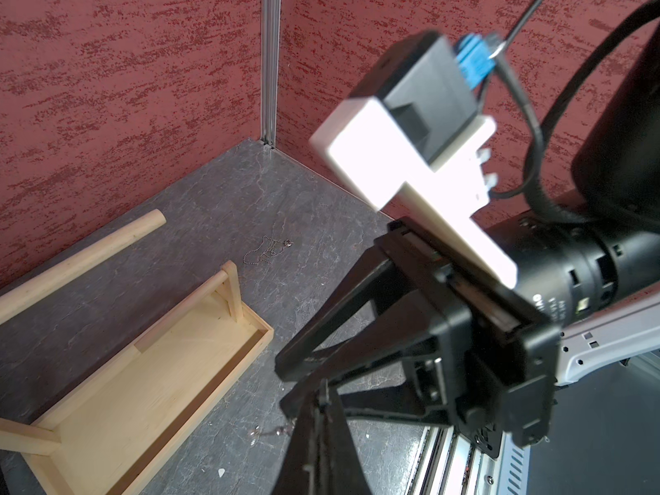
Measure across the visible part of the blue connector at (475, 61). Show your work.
Real size ≈ 1.5 cm
Opposite edges: (460, 39), (486, 77)
Apparent size = √((486 - 460)² + (77 - 39)²) = 46 px
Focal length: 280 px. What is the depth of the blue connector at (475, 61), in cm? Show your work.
Distance = focal length · real size / apparent size = 280 · 1.5 / 46 = 9.1 cm
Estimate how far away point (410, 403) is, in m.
0.134
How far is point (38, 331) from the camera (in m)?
0.440
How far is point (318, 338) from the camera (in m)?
0.145
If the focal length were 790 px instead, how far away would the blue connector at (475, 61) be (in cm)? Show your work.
Distance = focal length · real size / apparent size = 790 · 1.5 / 46 = 25.8 cm
